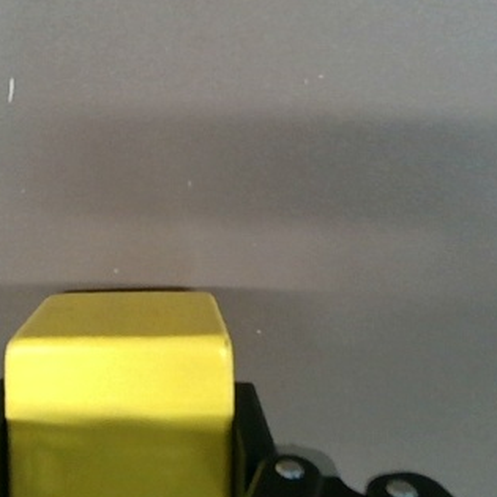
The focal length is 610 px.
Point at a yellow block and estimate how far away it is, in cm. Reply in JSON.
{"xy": [119, 442], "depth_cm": 13.1}
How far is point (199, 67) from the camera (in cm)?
16.7
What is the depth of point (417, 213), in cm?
18.0
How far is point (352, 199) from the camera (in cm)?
17.8
